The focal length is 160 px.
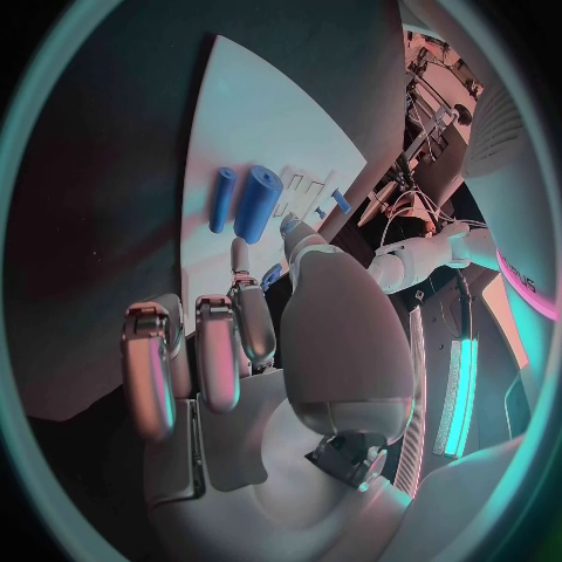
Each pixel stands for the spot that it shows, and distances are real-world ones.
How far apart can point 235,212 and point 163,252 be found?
0.265 feet

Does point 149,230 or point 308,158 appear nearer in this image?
point 149,230

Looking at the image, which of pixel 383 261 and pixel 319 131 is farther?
pixel 383 261

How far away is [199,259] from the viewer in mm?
170

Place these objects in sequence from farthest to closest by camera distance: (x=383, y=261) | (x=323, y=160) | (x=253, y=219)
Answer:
(x=383, y=261), (x=323, y=160), (x=253, y=219)

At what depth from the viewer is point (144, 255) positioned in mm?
114

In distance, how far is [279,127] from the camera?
11.2cm

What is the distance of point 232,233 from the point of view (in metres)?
0.182

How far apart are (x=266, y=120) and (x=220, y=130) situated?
39 millimetres

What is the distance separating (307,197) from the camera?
7.98 inches

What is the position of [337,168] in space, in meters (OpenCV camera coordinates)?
(0.104, -0.152, 0.230)

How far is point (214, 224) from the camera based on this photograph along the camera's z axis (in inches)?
5.10

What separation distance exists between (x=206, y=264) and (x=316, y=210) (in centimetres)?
21.4

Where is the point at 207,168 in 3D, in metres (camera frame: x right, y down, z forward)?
(-0.051, -0.067, 0.101)

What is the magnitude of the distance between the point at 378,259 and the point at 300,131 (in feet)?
1.140

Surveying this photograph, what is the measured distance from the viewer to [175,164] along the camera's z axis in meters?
0.085

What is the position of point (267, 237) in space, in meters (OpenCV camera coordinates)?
(-0.014, -0.056, 0.254)

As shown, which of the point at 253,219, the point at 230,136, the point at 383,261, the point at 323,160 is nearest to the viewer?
the point at 230,136

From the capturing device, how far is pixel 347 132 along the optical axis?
0.174 meters

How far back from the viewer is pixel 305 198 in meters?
0.201

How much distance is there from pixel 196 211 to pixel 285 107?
0.103 meters

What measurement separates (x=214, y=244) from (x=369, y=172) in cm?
46.9

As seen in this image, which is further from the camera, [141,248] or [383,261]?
[383,261]
